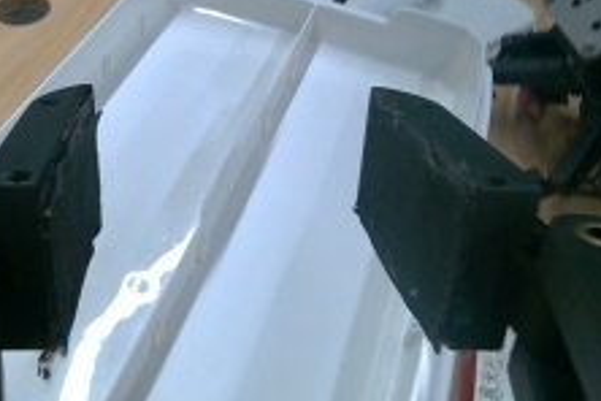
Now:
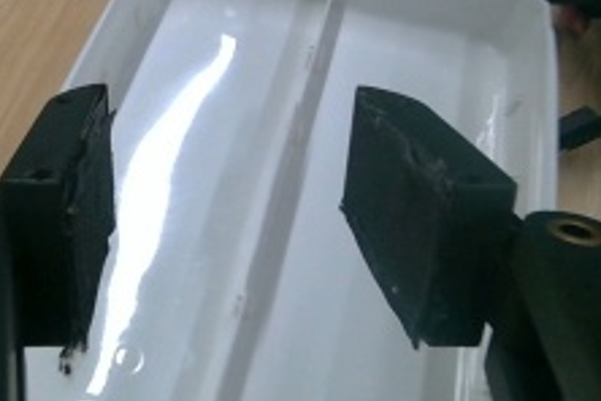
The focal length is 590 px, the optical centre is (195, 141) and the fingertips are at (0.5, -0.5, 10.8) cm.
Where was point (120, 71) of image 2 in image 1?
[114, 75]
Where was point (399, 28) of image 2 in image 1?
[364, 61]
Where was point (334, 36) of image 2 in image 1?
[308, 60]
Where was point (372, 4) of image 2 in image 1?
[342, 38]
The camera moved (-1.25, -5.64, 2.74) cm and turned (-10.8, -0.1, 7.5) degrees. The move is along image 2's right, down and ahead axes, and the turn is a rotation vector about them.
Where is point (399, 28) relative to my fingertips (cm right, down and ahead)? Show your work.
In image 1: (364, 61)
Lens distortion: small
Corrected for the turn = (364, 61) rotated by (10.8, 0.1, -7.5) degrees = (353, -79)
Shift in y = -79 - 28 = -107 px
Pixels from centre = -79 - 141 = -220 px
Depth = (focal length · move down - pixels from centre · move ahead) / shift = (590 · (-5.64) - (-220) · 2.74) / (-107) = (-3327.6 - (-602.8)) / (-107) = -2724.8 / (-107) = 25.5 cm
Right of the camera = (x - centre x) · depth / focal length = (399 - 195) · 25.5 / 590 = 8.8 cm
Down from the camera = (y - centre y) · depth / focal length = (28 - 141) · 25.5 / 590 = -4.9 cm
Offset = (right, down, depth) - fingertips = (8.8, -4.9, 25.5) - (0.5, -0.5, 10.8) = (8.3, -4.4, 14.7) cm
Between the fingers? no
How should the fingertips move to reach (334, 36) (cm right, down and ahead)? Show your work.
In image 1: (308, 60)
Lens distortion: small
Corrected for the turn = (308, 60) rotated by (10.8, 0.1, -7.5) degrees = (295, -73)
Shift in y = -73 - 36 = -109 px
Pixels from centre = -73 - 141 = -214 px
Depth = (focal length · move down - pixels from centre · move ahead) / shift = (590 · (-5.64) - (-214) · 2.74) / (-109) = (-3327.6 - (-586.36)) / (-109) = -2741.24 / (-109) = 25.1 cm
Right of the camera = (x - centre x) · depth / focal length = (334 - 195) · 25.1 / 590 = 5.9 cm
Down from the camera = (y - centre y) · depth / focal length = (36 - 141) · 25.1 / 590 = -4.5 cm
Offset = (right, down, depth) - fingertips = (5.9, -4.5, 25.1) - (0.5, -0.5, 10.8) = (5.4, -4.0, 14.3) cm
Between the fingers? no
